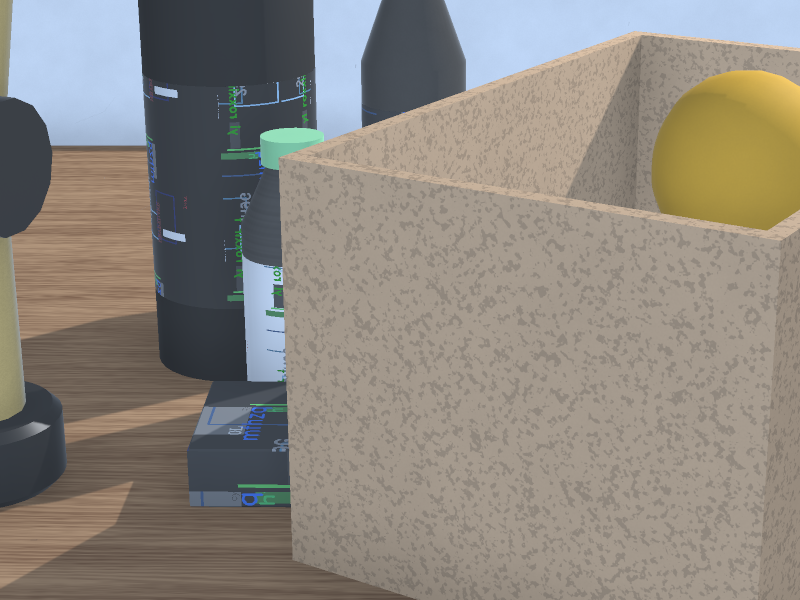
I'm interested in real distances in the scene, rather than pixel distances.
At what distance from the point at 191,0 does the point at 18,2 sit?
56.1cm

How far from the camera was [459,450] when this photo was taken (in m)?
0.64

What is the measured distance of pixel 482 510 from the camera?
643 millimetres

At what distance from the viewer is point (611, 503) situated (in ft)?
2.00

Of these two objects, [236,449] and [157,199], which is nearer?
[236,449]

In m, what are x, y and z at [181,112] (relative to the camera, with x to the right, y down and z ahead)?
(-0.108, -0.092, 0.848)

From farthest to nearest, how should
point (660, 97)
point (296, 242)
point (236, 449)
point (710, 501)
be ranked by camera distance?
point (660, 97) → point (236, 449) → point (296, 242) → point (710, 501)

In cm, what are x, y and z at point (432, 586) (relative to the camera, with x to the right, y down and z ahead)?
(1.3, 11.1, 66.8)

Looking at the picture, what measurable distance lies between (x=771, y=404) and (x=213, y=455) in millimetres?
273

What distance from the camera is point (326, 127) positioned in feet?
4.49

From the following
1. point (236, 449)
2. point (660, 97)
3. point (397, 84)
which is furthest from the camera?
point (397, 84)

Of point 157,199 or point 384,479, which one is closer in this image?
point 384,479

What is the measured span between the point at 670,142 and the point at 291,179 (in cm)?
18.4

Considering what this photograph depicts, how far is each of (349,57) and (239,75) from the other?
518 mm

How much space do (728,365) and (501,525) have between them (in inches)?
4.67

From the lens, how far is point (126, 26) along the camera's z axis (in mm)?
1347

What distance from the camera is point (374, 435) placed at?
2.173 feet

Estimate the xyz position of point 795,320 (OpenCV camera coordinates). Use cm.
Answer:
(13.1, 0.7, 56.9)

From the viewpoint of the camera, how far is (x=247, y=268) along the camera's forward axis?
2.674 ft

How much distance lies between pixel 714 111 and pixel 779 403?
0.644ft

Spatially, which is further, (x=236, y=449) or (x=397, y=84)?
(x=397, y=84)

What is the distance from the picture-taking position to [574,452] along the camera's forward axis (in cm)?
61.2

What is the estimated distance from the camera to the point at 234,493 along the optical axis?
2.460 ft
